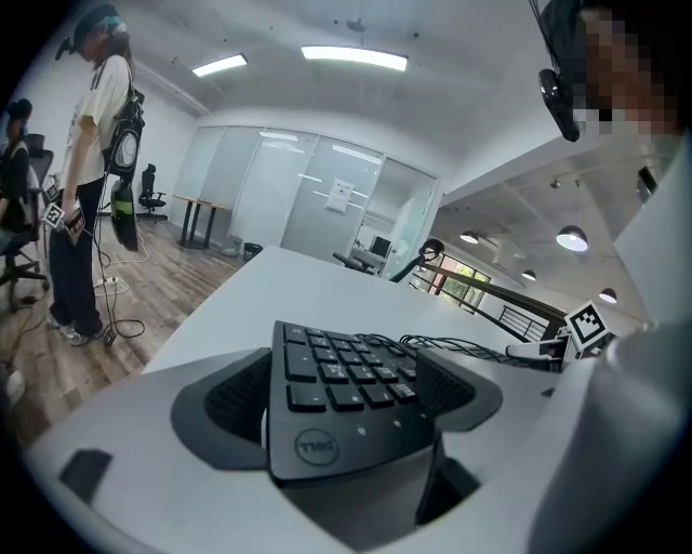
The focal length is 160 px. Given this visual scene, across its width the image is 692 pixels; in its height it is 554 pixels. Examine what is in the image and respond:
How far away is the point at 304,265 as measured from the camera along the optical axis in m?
0.50

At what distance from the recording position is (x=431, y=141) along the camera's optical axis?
2.10 meters

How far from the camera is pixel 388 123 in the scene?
210.9cm

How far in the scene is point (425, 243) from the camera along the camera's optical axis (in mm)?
1142

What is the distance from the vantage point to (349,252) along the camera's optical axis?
259.2cm

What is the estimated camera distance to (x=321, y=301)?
0.29 meters

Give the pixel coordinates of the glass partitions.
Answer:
(315,207)

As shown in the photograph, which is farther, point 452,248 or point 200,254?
point 452,248

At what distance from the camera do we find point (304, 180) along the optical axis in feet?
7.86

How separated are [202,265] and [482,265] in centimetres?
645.9

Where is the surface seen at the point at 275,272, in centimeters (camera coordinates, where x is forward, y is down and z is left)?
(34.6, -0.2, 15.6)

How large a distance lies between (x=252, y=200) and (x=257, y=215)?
0.30 meters

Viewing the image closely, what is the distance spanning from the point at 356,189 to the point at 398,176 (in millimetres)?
783

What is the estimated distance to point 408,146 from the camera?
2182 millimetres

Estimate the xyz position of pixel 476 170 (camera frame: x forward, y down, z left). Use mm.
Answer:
(1551, -1312, -1665)

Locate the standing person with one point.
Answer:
(92, 163)

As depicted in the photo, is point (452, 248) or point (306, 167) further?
point (452, 248)

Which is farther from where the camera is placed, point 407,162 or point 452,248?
point 452,248

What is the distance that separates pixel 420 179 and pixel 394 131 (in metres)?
0.91
